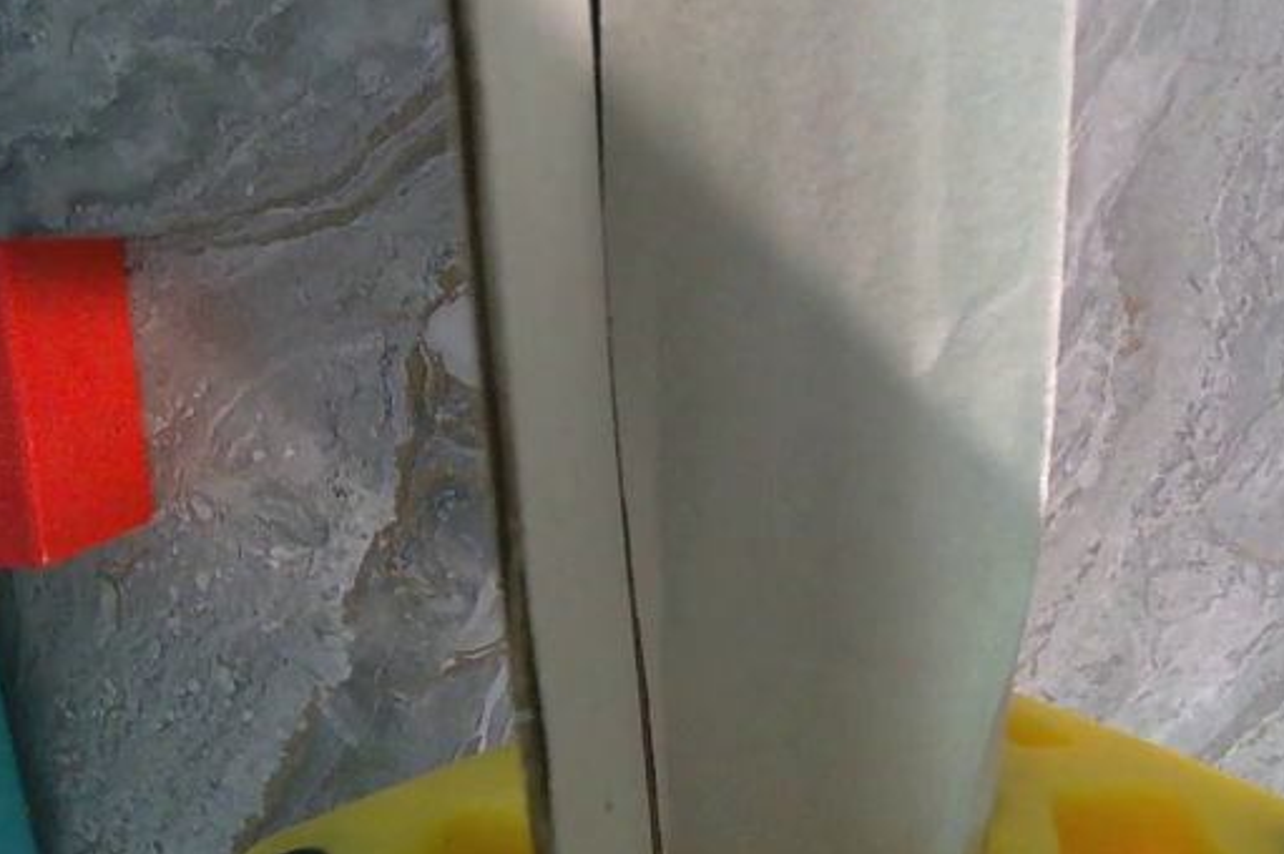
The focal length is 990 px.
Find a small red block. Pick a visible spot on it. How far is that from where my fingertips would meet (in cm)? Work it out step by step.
Where the fingertips would meet: pixel (802, 749), depth ≈ 9.3 cm
Small red block: pixel (59, 433), depth ≈ 18.2 cm
Forward = object depth − fingertip depth = 18.2 − 9.3 = 8.9 cm
Right of the fingertips ≈ -13.8 cm
Down from the fingertips ≈ -2.5 cm
Distance = √(forward² + right² + down²) = √(8.9² + (-13.8)² + (-2.5)²) = 16.6 cm
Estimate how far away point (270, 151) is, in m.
0.193
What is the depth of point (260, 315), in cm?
19.9
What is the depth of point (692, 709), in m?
0.063
